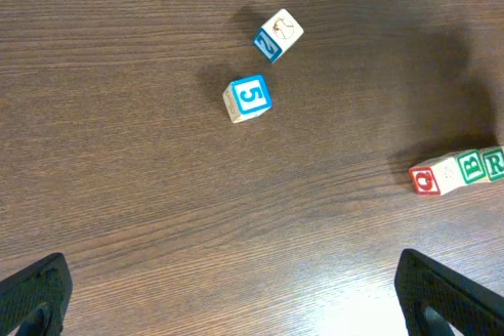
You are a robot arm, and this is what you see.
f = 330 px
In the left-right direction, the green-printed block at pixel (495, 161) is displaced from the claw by 26.0 centimetres right.
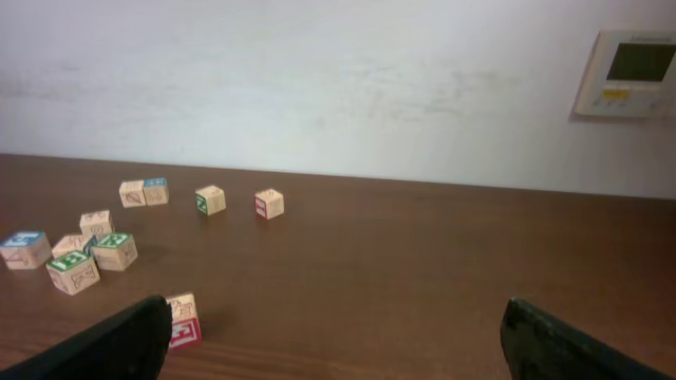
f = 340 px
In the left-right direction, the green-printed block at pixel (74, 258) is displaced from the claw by 27.4 centimetres left.
